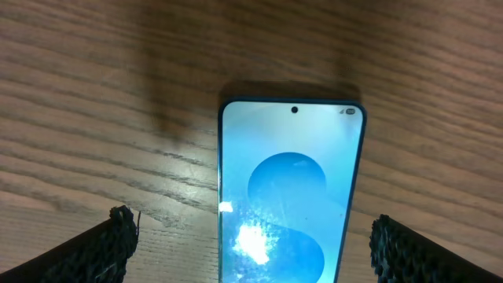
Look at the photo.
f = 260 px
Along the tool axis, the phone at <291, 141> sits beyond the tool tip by 2 inches.
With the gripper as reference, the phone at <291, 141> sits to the right.
